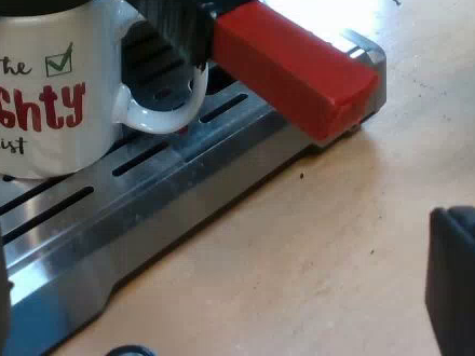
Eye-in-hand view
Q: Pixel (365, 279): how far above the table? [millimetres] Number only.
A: 0
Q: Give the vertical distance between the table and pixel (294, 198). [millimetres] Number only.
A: 0
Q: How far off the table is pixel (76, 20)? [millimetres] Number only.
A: 146
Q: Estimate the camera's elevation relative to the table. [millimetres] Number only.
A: 300
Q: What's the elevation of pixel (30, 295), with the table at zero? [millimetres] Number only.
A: 52
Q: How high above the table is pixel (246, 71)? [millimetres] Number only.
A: 185
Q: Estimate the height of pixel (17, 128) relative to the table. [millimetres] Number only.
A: 92
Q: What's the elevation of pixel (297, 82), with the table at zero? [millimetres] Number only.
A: 192
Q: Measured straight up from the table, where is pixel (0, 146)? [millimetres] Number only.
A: 77
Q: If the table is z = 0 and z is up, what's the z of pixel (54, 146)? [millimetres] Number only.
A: 78
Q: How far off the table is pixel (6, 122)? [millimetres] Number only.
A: 94
